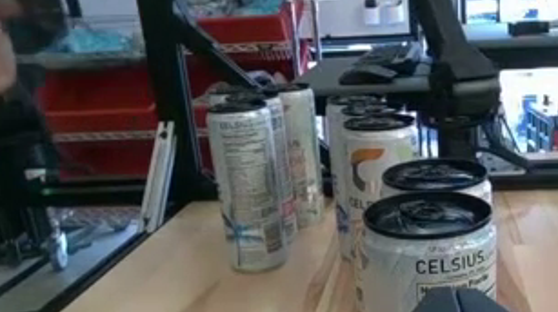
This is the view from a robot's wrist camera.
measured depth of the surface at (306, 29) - 307cm
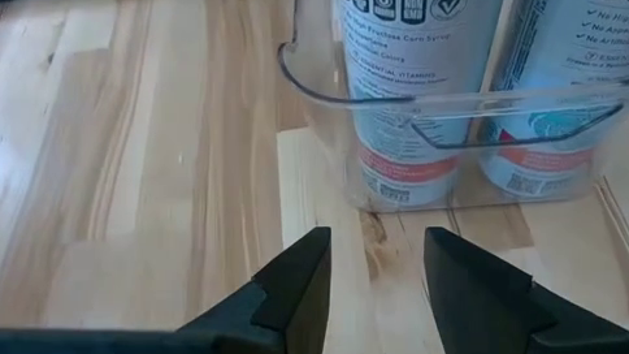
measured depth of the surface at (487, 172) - 21cm
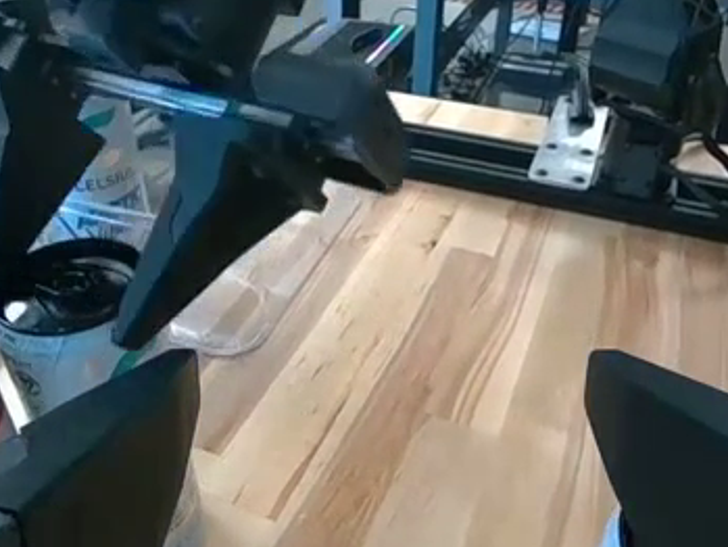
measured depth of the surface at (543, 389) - 41cm
